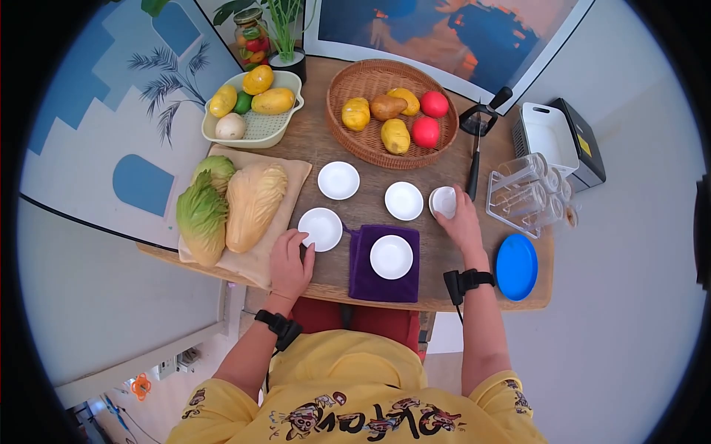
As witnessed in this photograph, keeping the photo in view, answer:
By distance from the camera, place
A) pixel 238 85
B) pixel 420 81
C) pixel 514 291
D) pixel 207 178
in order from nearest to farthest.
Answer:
pixel 207 178, pixel 238 85, pixel 514 291, pixel 420 81

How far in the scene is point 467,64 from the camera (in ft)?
1.541

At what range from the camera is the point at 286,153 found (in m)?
0.476

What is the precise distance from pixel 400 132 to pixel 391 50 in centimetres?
30.1

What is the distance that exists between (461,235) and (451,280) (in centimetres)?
8.8

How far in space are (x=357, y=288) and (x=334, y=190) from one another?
20.1 centimetres

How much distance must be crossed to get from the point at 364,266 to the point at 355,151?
25.0cm

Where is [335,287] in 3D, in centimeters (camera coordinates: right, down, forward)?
(-5.8, 11.2, 45.0)

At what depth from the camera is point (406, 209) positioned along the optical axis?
481 mm

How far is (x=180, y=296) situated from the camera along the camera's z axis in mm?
650

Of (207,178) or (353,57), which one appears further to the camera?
(353,57)

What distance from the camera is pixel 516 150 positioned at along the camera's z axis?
569 mm

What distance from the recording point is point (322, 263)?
17.89 inches

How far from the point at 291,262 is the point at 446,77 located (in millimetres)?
683

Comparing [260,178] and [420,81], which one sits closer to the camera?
[260,178]

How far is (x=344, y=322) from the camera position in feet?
1.841

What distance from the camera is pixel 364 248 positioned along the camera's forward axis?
0.450 meters

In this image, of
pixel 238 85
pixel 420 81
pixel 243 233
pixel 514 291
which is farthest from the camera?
pixel 420 81

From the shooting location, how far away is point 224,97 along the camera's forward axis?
375 mm

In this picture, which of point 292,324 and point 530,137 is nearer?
point 292,324

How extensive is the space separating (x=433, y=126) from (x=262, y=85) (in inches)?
15.93

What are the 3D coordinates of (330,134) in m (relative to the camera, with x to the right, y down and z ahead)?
(-0.080, -0.231, 0.497)

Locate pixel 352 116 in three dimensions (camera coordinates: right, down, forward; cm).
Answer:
(-2.6, -25.6, 45.5)
